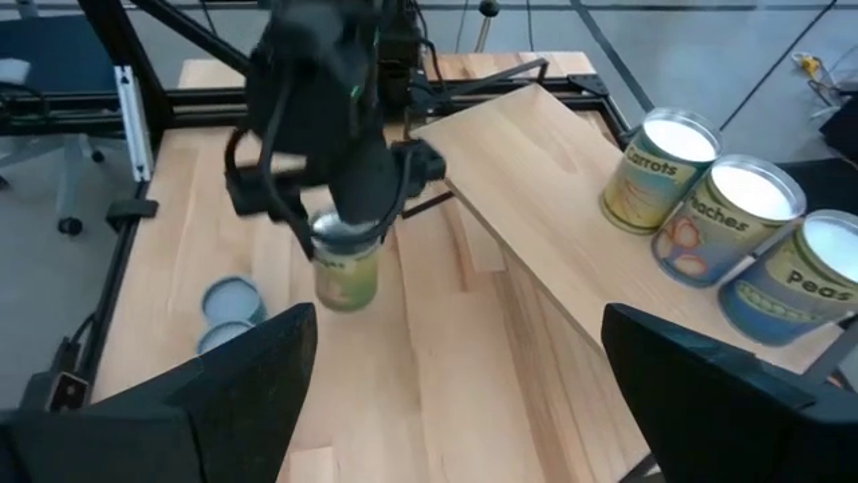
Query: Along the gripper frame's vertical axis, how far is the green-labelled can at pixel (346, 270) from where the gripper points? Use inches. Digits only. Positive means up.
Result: -4.4
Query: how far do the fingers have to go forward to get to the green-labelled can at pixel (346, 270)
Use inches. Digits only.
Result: 11.1
